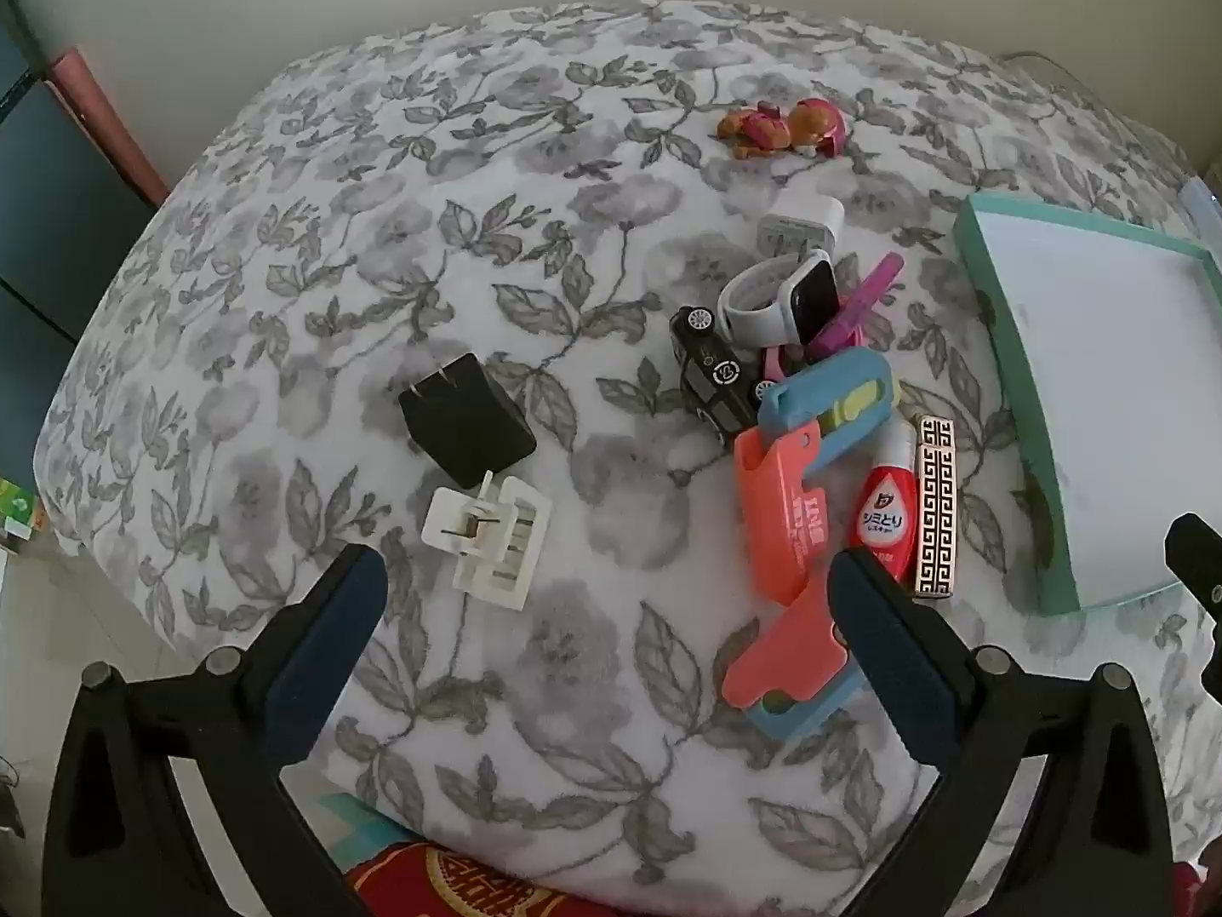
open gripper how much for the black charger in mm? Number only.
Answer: 42
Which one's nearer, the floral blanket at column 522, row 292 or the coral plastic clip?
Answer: coral plastic clip
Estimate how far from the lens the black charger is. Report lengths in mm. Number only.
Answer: 207
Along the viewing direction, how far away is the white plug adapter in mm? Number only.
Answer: 185
